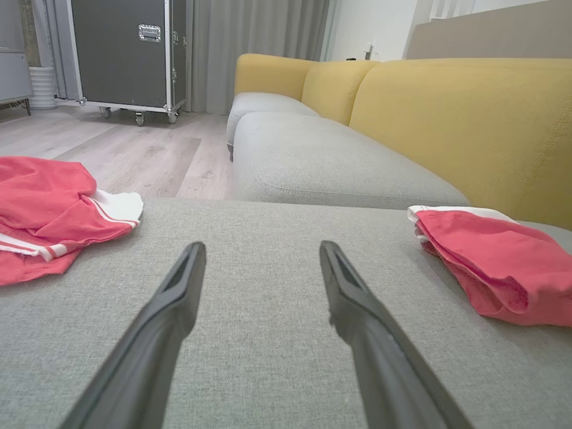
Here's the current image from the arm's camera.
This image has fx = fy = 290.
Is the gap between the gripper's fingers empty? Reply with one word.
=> Yes
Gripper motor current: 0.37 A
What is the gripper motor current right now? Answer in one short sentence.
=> The gripper motor current is 0.37 A.
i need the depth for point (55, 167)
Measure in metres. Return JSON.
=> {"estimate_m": 0.32}
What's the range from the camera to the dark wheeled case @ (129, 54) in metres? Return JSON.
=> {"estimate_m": 2.16}
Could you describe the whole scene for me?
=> Two grey gripper fingers reach over a grey fabric surface, with a red cloth item with white trim on each side. Beyond them is a long sofa with grey seats and a yellow backrest. In the background, a dark case on wheels stands on a pale wooden floor in front of grey curtains.
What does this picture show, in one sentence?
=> It shows a robot gripper's view of red and white fabric items lying on a grey upholstered surface, with a yellow and grey sofa behind.
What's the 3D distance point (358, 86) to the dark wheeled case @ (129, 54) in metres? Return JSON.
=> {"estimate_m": 1.75}
